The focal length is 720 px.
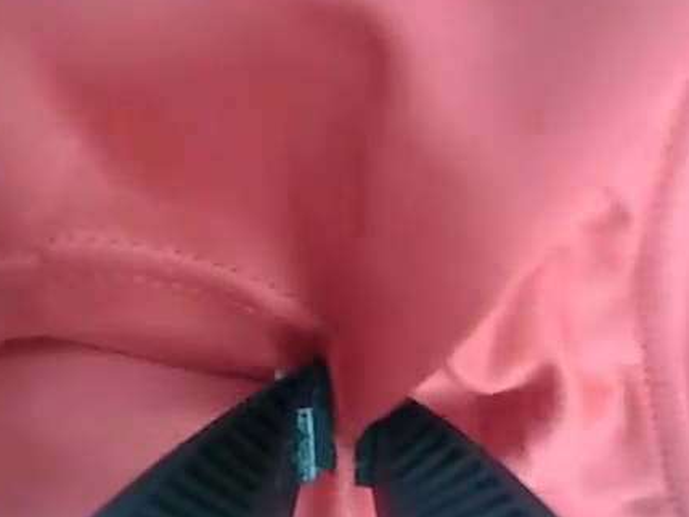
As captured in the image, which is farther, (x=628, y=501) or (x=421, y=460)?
(x=628, y=501)

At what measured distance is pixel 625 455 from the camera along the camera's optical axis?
0.121 m

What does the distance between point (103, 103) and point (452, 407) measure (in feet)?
0.236

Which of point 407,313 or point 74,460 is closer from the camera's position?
point 407,313

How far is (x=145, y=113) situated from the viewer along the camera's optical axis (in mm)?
107

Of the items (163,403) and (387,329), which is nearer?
(387,329)

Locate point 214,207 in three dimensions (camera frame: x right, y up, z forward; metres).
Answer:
(-0.020, 0.008, 0.114)

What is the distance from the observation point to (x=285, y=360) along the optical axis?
0.125 meters

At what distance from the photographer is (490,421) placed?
4.72 inches

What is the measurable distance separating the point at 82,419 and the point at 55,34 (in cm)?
7.0

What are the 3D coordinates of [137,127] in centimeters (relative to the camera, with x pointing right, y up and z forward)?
(-3.0, 1.9, 10.8)

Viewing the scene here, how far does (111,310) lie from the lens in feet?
0.398

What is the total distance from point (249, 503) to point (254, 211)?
0.144 feet

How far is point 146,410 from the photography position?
13.4 centimetres

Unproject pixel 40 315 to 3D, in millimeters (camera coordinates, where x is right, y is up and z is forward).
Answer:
(-50, -10, 123)

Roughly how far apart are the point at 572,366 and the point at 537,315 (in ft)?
0.037

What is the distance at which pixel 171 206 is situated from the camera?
0.115m

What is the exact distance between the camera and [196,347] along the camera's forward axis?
0.125 m

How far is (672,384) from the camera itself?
0.112 m

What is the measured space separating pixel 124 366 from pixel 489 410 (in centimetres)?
6.6
